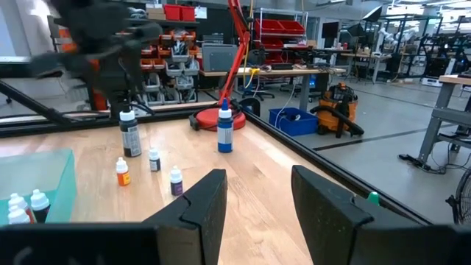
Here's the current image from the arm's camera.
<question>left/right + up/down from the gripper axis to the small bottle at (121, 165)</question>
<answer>The gripper should go 205 mm to the left and 137 mm down.</answer>
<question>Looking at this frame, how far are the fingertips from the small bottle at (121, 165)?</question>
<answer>It's 357 mm.</answer>
